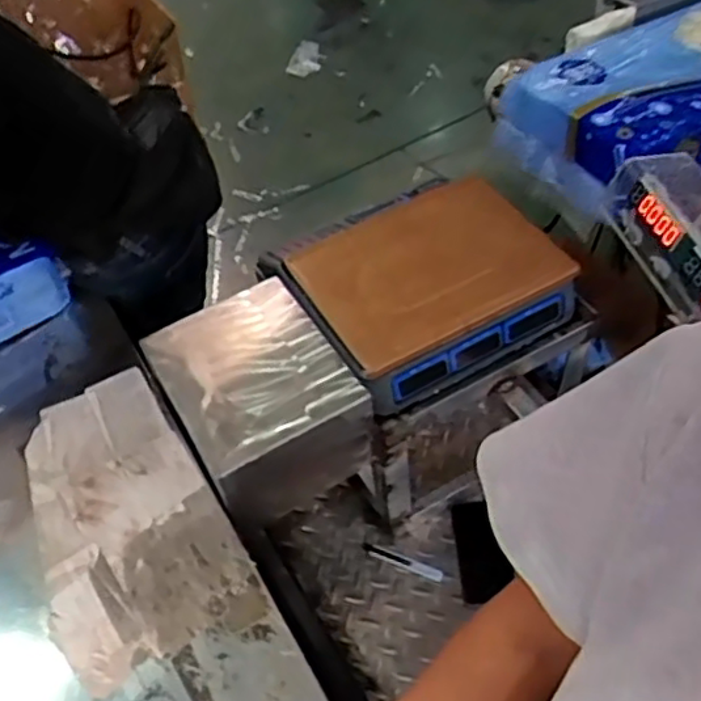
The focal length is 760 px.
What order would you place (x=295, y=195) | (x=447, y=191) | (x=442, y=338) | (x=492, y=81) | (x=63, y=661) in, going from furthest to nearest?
1. (x=295, y=195)
2. (x=492, y=81)
3. (x=447, y=191)
4. (x=442, y=338)
5. (x=63, y=661)

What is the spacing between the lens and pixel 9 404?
1.042 meters

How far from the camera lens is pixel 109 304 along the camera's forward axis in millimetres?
1118

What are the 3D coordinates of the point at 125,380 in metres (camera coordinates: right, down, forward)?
(-0.304, 0.041, 1.031)

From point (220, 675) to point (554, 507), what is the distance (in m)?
0.502

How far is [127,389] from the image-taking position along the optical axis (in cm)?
102.1

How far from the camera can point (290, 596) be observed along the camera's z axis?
1.129 meters

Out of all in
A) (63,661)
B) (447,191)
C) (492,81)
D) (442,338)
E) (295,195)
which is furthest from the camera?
(295,195)

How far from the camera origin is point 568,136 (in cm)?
92.8

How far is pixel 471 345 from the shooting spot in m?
0.969

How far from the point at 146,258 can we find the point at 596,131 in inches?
24.88

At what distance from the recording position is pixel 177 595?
0.826m

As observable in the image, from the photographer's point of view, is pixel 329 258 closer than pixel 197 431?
No

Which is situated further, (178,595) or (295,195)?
(295,195)

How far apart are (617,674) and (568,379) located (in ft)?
3.716

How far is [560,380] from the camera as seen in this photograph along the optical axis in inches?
54.68

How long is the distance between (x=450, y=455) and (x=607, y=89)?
24.48 inches

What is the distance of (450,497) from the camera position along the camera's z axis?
119.1 cm

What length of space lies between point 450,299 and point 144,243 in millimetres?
446

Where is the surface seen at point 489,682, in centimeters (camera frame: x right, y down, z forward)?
(9.1, 21.7, 50.0)

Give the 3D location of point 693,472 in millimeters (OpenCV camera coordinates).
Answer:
(121, 43, 269)

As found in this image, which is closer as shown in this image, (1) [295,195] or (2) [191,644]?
(2) [191,644]

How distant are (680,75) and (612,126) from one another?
175mm
